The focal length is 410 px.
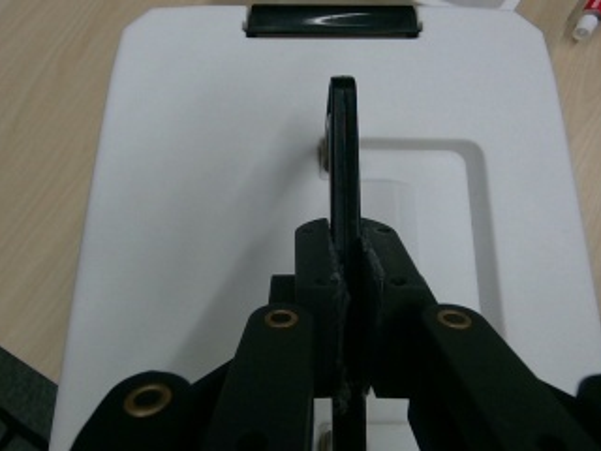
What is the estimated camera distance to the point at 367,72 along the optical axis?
0.155 meters

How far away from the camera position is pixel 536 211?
0.441 ft

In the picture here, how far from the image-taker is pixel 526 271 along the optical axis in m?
0.125

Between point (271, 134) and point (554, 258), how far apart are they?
102 millimetres

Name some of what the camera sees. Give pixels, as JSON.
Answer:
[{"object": "black handle", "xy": [342, 149]}]

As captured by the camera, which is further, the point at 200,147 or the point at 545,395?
the point at 200,147

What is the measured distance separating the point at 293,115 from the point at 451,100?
59mm

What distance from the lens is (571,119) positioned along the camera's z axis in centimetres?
33.8

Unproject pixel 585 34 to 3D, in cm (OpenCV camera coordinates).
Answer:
(24.7, -16.6, 34.7)

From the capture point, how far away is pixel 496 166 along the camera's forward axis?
0.462ft

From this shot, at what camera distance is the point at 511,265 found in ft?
0.413

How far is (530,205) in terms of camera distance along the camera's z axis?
0.135m

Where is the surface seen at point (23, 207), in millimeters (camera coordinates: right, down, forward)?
(-228, -15, 337)

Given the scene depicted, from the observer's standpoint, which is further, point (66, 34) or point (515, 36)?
point (66, 34)

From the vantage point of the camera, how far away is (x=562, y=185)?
0.139m

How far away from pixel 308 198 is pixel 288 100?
0.039 meters

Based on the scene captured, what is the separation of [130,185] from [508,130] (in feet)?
0.439

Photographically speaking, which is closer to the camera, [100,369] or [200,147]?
[100,369]
